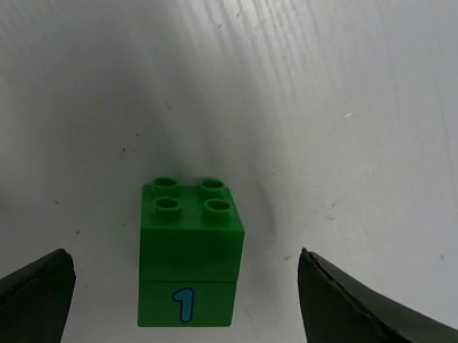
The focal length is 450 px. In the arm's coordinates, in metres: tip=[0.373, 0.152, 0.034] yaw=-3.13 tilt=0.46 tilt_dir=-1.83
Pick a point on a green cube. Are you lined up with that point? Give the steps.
Green cube: pixel (186, 253)
Going straight down, the gripper lands at: (184, 259)
Offset right in the picture ≈ -0.001 m
Offset up in the picture ≈ 0.009 m
Picture right, in the arm's axes = (cos(yaw), sin(yaw)) = (cos(-3.13), sin(-3.13)) = (-1.000, -0.012)
Picture up, in the arm's axes = (-sin(yaw), cos(yaw)) = (0.012, -1.000)
Move = offset right × picture right + offset up × picture up = -0.001 × (-1.000, -0.012) + 0.009 × (0.012, -1.000) = (0.001, -0.009) m
Goal = tip + move = (0.373, 0.152) + (0.001, -0.009) = (0.374, 0.143) m
Distance to move = √(0.001² + (-0.009)²) = 0.009 m
Lined up (within 0.02 m)? 0.009 < 0.02, so yes
